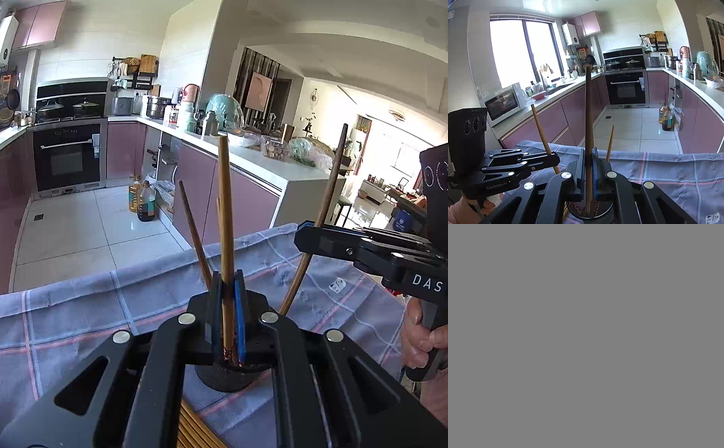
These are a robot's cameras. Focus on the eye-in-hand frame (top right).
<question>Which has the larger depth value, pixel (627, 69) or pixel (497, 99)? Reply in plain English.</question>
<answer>My answer is pixel (627, 69).</answer>
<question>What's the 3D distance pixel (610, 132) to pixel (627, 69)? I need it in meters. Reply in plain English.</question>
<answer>~1.26 m</answer>
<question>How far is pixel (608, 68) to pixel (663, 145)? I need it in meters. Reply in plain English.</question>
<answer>I'd say 1.84 m.</answer>
